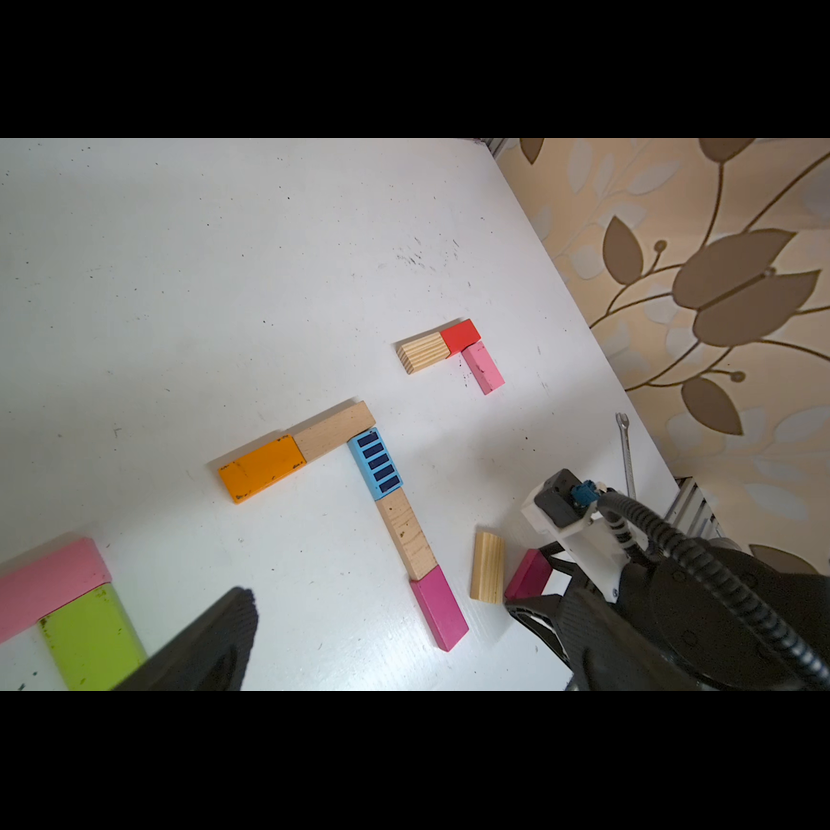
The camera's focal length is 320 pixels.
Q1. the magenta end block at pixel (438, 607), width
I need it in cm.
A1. 3.0

